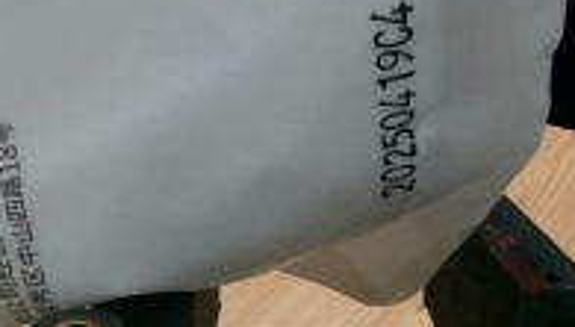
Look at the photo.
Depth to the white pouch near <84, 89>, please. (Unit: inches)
about 2.5 in

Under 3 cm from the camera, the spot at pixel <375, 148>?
no

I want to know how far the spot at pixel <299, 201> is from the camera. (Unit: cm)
about 6.4 cm

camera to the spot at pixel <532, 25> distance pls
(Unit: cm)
about 6.3 cm

